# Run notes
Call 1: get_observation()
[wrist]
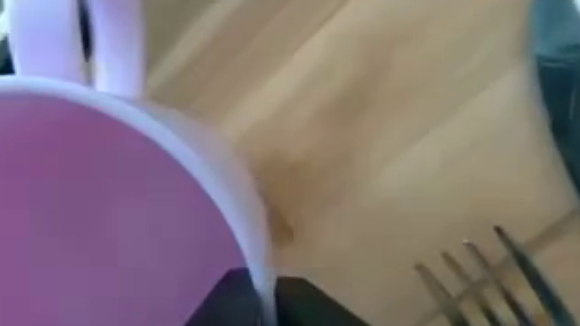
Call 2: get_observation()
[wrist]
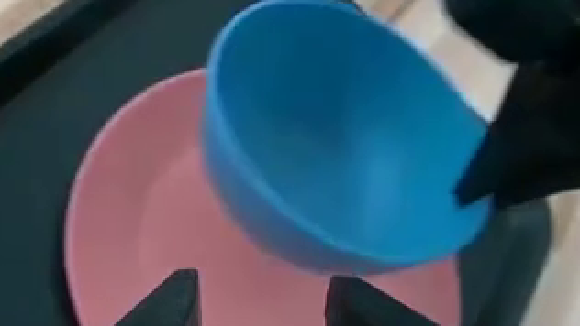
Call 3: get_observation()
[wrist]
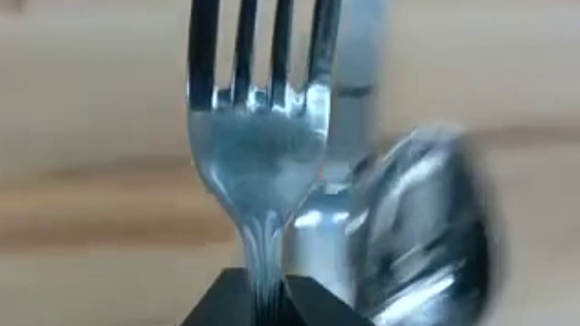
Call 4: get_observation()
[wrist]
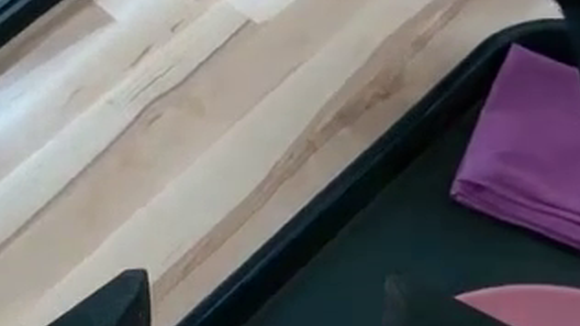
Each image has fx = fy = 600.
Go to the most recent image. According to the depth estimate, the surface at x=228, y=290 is 0.336 metres from the camera.
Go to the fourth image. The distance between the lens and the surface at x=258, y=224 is 0.375 metres.
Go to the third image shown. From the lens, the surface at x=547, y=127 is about 0.189 metres away.
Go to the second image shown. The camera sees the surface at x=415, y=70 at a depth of 0.318 metres.
